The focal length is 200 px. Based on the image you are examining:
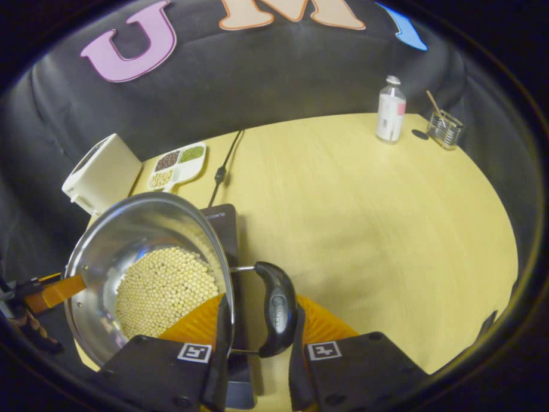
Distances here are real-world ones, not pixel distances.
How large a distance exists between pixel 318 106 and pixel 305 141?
0.157 metres

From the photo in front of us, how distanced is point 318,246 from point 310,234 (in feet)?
0.081

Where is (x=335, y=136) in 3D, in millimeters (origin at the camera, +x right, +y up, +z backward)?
(152, 192, -425)

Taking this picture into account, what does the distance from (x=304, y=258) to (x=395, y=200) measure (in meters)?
0.202

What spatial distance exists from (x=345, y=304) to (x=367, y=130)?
1.487 ft

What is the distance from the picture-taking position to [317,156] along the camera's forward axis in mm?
390

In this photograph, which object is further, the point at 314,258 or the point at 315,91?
the point at 315,91

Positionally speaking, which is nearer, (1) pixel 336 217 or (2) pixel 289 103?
(1) pixel 336 217

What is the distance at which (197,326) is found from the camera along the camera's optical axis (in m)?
0.082

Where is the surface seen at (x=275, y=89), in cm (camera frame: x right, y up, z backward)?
(1.1, 33.9, -40.7)

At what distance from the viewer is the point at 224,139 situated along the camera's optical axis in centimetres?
48.9

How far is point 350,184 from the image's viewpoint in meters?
0.331

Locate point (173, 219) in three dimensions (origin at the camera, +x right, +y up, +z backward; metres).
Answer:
(-0.109, -0.016, -0.186)

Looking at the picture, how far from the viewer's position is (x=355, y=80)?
38.2 centimetres

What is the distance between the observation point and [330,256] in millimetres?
257

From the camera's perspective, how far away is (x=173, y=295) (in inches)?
6.87

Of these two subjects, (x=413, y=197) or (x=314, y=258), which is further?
(x=413, y=197)

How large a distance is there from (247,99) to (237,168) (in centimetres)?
22.2

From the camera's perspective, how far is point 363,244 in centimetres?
25.8

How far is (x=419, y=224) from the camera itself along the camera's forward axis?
25.7 centimetres

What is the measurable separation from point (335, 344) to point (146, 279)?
0.768 feet

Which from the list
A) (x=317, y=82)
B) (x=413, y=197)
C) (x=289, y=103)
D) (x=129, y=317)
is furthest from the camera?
(x=289, y=103)

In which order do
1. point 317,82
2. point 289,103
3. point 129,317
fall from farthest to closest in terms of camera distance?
1. point 289,103
2. point 317,82
3. point 129,317
